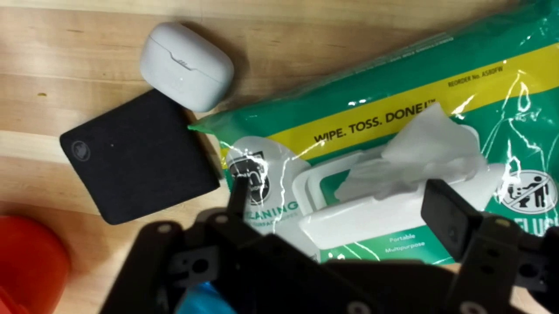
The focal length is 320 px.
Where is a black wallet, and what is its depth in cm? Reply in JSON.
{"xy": [134, 151], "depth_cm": 26.0}
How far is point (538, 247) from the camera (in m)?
0.113
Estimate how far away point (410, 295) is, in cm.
8.4
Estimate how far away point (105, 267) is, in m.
0.338
